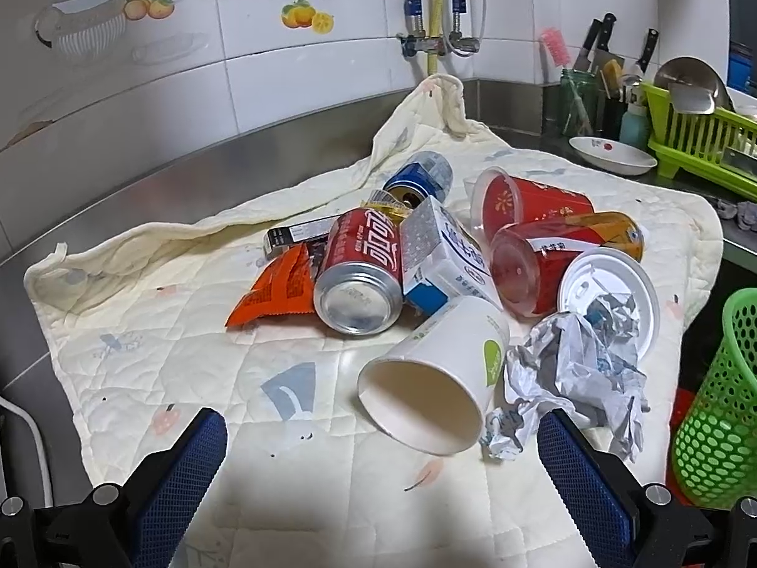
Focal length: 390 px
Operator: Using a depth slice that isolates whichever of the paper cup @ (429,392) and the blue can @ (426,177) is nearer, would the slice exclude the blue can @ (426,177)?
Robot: yes
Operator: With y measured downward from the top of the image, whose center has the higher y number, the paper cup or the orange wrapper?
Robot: the paper cup
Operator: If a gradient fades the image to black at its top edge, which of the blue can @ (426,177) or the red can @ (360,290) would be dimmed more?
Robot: the blue can
